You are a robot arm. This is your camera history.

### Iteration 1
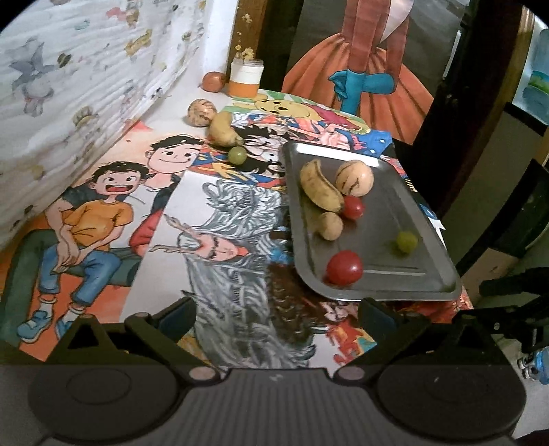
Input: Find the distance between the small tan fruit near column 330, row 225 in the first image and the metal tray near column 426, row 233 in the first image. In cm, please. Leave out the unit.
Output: 16.0

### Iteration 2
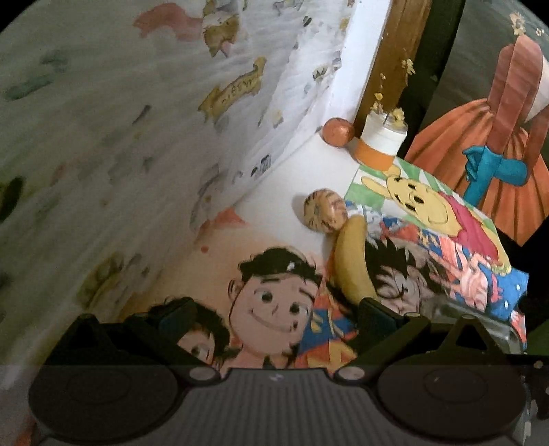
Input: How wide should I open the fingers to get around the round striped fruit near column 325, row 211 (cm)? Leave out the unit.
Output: 5.1
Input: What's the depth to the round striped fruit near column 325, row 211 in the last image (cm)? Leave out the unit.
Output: 28.0
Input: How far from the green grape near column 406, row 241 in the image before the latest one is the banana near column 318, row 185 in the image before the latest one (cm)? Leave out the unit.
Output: 12.3
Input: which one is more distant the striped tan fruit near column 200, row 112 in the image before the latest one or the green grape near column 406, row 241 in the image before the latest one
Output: striped tan fruit
